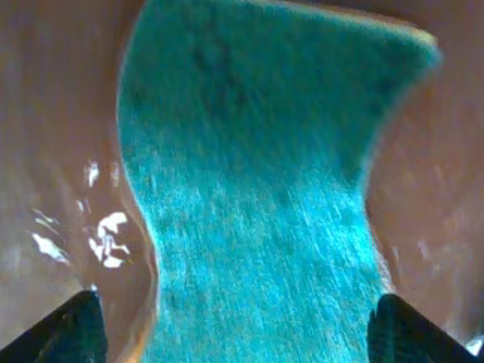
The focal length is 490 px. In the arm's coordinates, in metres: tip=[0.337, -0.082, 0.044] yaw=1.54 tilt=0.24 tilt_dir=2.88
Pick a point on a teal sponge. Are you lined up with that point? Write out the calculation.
Teal sponge: pixel (256, 177)
Spot straight below the gripper: (226, 227)
Error right in the image ≈ 0.008 m
Error up in the image ≈ 0.015 m
Image right, in the arm's axes = (cos(yaw), sin(yaw)) = (cos(1.54), sin(1.54)) = (0.031, 1.000)
Image up, in the arm's axes = (-sin(yaw), cos(yaw)) = (-1.000, 0.031)
Move = error right × image right + error up × image up = 0.008 × (0.031, 1.000) + 0.015 × (-1.000, 0.031) = (-0.015, 0.008) m
Goal = tip + move = (0.337, -0.082) + (-0.015, 0.008) = (0.322, -0.074) m
Length of the move = √((-0.015)² + 0.008²) = 0.017 m
Lined up (within 0.02 m)? 0.017 < 0.02, so yes
